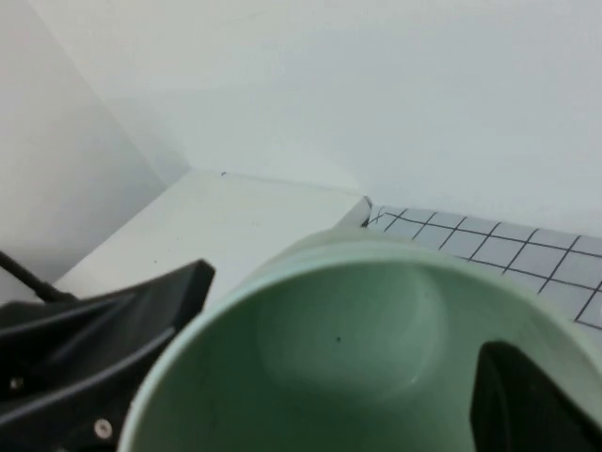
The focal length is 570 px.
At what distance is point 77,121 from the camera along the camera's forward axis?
1.20 metres

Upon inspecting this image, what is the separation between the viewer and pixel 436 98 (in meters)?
0.59

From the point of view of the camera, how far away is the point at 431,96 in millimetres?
594

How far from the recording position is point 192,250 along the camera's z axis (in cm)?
95.4

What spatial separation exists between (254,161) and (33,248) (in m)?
0.55

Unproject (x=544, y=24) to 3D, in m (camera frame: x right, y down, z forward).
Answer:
(0.199, -0.166, 0.456)

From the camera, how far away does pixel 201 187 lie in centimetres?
113.3

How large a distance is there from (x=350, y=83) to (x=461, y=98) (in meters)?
0.14

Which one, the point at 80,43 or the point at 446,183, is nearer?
the point at 446,183

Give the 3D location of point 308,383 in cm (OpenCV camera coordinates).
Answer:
(0.4, 4.5, 17.0)

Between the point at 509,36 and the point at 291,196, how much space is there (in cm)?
48.9

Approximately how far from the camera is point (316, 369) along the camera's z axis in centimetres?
17.2

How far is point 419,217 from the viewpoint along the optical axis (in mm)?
741

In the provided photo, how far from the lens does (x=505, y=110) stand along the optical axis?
0.55m

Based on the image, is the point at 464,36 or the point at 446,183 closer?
the point at 464,36

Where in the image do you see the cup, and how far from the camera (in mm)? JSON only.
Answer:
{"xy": [339, 340], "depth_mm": 175}

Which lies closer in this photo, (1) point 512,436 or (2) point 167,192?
(1) point 512,436

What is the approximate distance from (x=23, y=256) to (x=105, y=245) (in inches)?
7.16
